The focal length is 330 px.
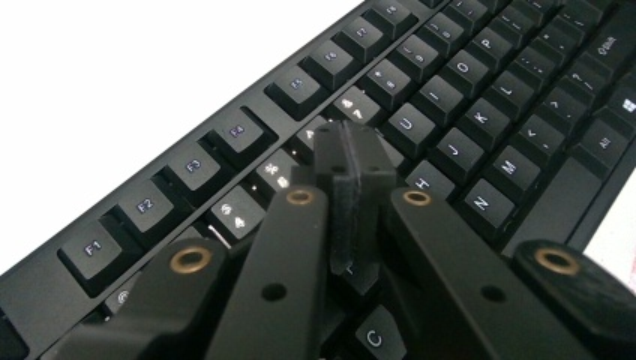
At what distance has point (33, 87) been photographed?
0.139 meters

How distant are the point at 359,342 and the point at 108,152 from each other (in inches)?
4.64

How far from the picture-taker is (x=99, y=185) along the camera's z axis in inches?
4.90

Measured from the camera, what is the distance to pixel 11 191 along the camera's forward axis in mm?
121

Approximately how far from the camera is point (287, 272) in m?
0.056

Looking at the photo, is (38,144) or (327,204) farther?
(38,144)

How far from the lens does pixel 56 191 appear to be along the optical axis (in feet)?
0.402

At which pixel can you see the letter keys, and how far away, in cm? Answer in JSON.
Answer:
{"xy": [464, 83], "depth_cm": 12.8}

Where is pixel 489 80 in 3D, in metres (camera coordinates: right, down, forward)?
(0.070, -0.041, 0.133)

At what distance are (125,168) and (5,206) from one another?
0.042m

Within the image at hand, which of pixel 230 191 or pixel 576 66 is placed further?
pixel 576 66

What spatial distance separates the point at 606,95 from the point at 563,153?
37 millimetres

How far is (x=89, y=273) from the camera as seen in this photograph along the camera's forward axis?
93 millimetres

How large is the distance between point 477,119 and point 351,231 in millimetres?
72

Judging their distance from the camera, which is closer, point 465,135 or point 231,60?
point 465,135

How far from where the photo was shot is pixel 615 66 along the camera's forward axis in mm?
137

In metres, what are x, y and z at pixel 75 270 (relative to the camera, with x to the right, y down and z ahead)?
(-0.071, 0.027, 0.094)

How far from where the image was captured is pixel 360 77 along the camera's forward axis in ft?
0.420
